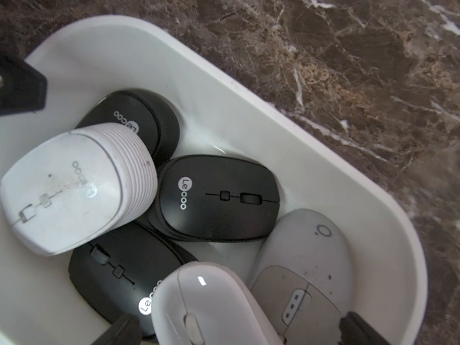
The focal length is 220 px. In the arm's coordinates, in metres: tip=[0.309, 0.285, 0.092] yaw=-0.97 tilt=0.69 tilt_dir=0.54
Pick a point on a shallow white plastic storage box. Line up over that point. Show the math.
Shallow white plastic storage box: at (10, 289)
Spot straight below the gripper: (236, 320)
Gap right in the picture ≈ -0.126 m
Gap up in the picture ≈ 0.010 m
Picture right, in the arm's axes = (cos(yaw), sin(yaw)) = (cos(-0.97), sin(-0.97)) = (0.565, -0.825)
Picture up, in the arm's axes = (-sin(yaw), cos(yaw)) = (0.825, 0.565)
Move = gap right * picture right + gap up * picture up = -0.126 * (0.565, -0.825) + 0.010 * (0.825, 0.565) = (-0.063, 0.110) m
Goal = tip + move = (0.309, 0.285) + (-0.063, 0.110) = (0.246, 0.395) m
Distance to move = sqrt((-0.063)^2 + 0.110^2) = 0.127 m
Lined up to begin with (within 0.02 m)? 0.127 >= 0.02, so no
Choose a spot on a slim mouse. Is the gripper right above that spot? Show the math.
Slim mouse: at (302, 280)
Spot straight below the gripper: (236, 320)
Gap right in the picture ≈ 0.040 m
Gap up in the picture ≈ 0.015 m
Picture right, in the arm's axes = (cos(yaw), sin(yaw)) = (cos(-0.97), sin(-0.97)) = (0.565, -0.825)
Picture up, in the arm's axes = (-sin(yaw), cos(yaw)) = (0.825, 0.565)
Move = gap right * picture right + gap up * picture up = 0.040 * (0.565, -0.825) + 0.015 * (0.825, 0.565) = (0.035, -0.025) m
Goal = tip + move = (0.309, 0.285) + (0.035, -0.025) = (0.344, 0.260) m
Distance to move = sqrt(0.035^2 + (-0.025)^2) = 0.043 m
Lined up (within 0.02 m)? 0.043 >= 0.02, so no
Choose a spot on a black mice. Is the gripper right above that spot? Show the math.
Black mice: at (215, 202)
Spot straight below the gripper: (236, 320)
Gap right in the picture ≈ -0.013 m
Gap up in the picture ≈ 0.060 m
Picture right, in the arm's axes = (cos(yaw), sin(yaw)) = (cos(-0.97), sin(-0.97)) = (0.565, -0.825)
Picture up, in the arm's axes = (-sin(yaw), cos(yaw)) = (0.825, 0.565)
Move = gap right * picture right + gap up * picture up = -0.013 * (0.565, -0.825) + 0.060 * (0.825, 0.565) = (0.042, 0.045) m
Goal = tip + move = (0.309, 0.285) + (0.042, 0.045) = (0.351, 0.330) m
Distance to move = sqrt(0.042^2 + 0.045^2) = 0.062 m
Lined up (within 0.02 m)? 0.062 >= 0.02, so no
